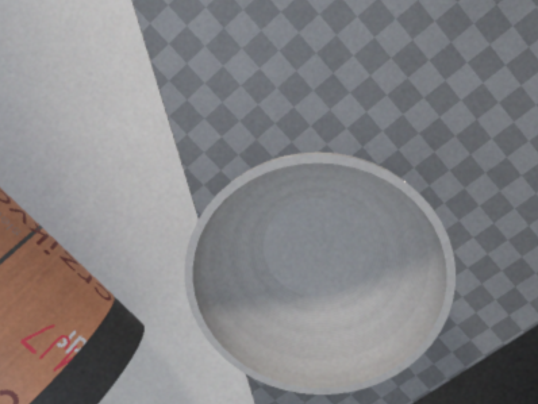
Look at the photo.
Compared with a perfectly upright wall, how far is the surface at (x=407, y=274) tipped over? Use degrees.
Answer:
46°
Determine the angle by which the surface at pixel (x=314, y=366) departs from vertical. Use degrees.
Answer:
28°
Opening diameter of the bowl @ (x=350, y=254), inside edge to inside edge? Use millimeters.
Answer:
79 millimetres
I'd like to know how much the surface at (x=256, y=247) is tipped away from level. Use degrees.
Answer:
34°
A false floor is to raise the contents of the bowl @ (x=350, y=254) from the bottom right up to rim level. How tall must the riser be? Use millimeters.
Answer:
25 millimetres
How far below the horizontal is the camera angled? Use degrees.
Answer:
68°
